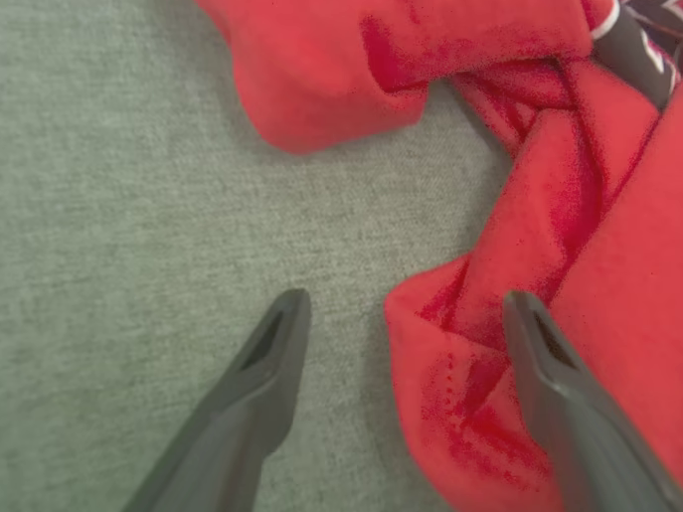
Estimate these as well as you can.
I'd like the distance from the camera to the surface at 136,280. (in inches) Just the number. 4.0
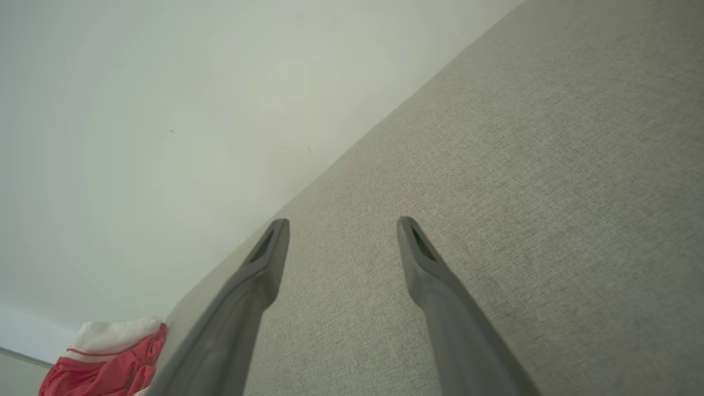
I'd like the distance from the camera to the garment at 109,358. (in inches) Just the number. 17.6
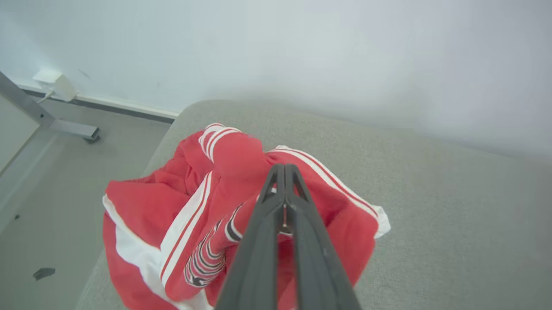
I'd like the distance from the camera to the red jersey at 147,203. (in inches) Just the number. 9.6
